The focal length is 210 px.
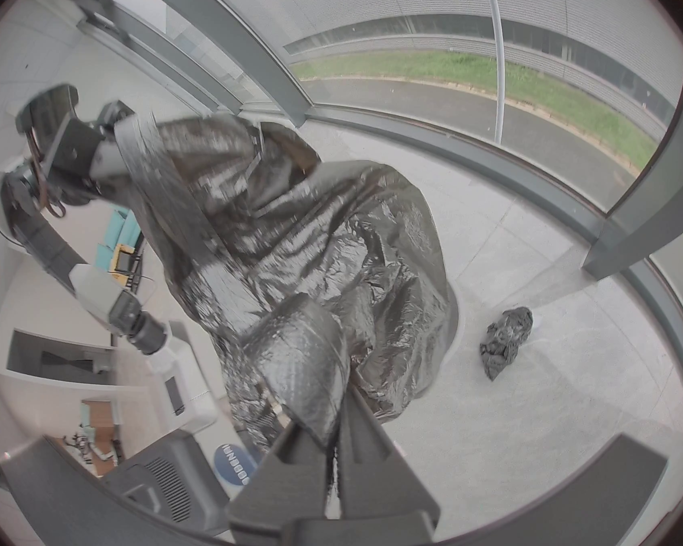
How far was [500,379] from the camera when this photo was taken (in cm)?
41.0

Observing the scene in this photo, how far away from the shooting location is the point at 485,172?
528 mm

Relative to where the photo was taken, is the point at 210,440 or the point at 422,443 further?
the point at 422,443

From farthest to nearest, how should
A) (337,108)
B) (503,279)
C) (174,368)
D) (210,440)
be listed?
1. (337,108)
2. (503,279)
3. (174,368)
4. (210,440)

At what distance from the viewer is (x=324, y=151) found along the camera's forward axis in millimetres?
907

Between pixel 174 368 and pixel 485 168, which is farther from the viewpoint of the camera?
pixel 485 168

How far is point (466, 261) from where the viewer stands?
1.718ft

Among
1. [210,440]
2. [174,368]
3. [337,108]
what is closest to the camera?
[210,440]

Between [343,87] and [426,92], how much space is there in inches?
16.21

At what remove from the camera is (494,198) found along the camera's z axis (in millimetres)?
519

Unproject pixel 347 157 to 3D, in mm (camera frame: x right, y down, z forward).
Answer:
(28, -496, 832)

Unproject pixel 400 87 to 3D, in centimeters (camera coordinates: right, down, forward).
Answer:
(20.1, -60.9, 53.6)

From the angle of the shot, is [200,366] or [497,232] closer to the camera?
[200,366]

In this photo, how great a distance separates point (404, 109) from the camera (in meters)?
0.635

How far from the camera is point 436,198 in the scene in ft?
1.984

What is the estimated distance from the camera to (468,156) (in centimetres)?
53.7

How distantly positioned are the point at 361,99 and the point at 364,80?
0.134m

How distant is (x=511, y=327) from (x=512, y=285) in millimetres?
131

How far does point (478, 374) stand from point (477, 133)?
0.683 m

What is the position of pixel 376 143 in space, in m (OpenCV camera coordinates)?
(0.147, -0.533, 0.774)

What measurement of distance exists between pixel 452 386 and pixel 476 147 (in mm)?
695

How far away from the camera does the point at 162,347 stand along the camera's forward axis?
0.360 metres

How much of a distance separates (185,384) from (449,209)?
0.806 m
